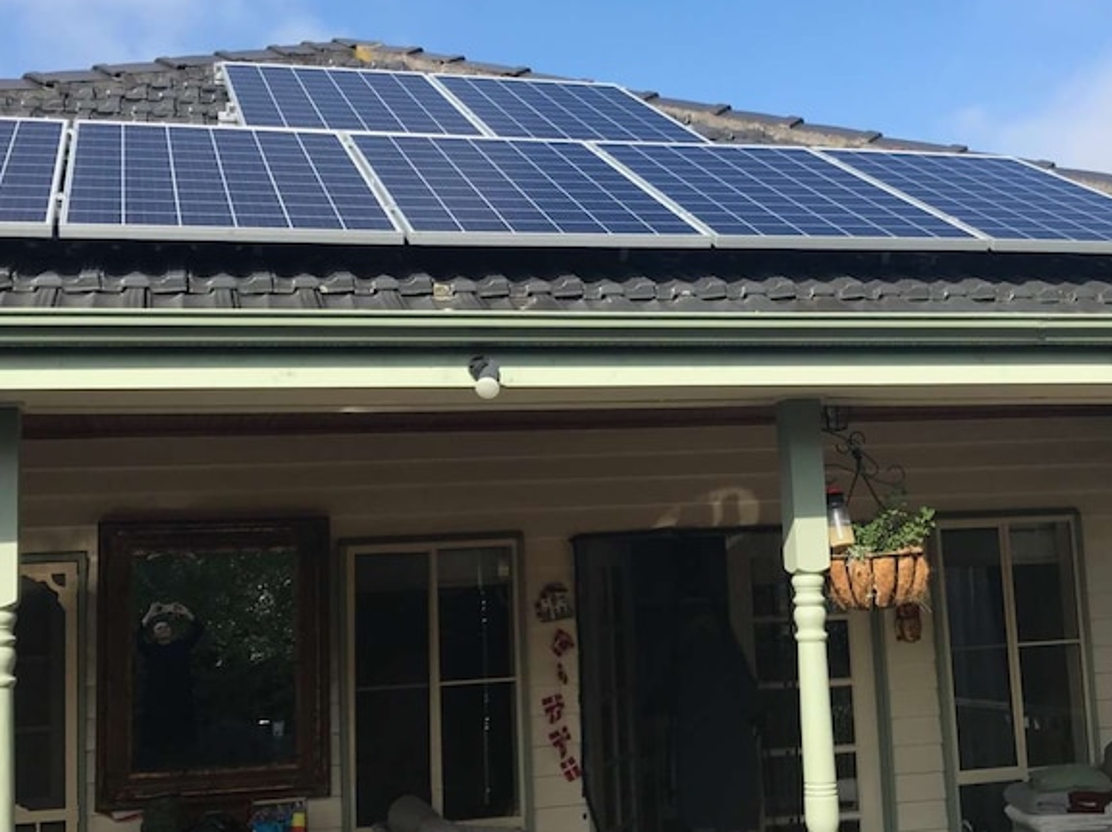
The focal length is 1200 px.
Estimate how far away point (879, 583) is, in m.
4.422
